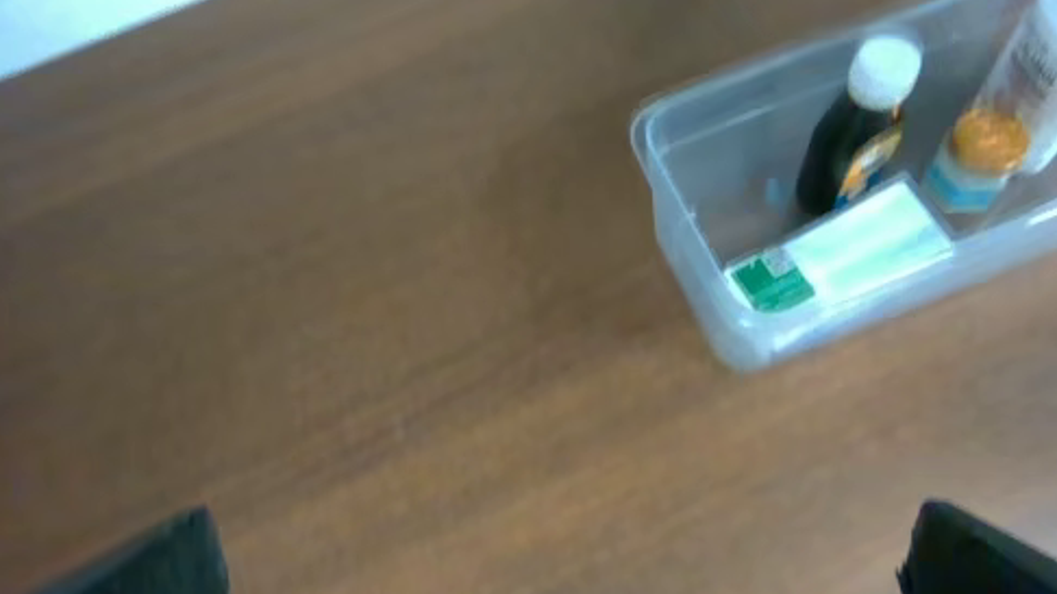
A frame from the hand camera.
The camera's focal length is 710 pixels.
Input: Width of the white cap @ (886,64) please.
Output: About 3.0 cm.
Input: Find the distance between the white cap @ (886,64) and the gold lid @ (988,142).
Output: About 9.3 cm.
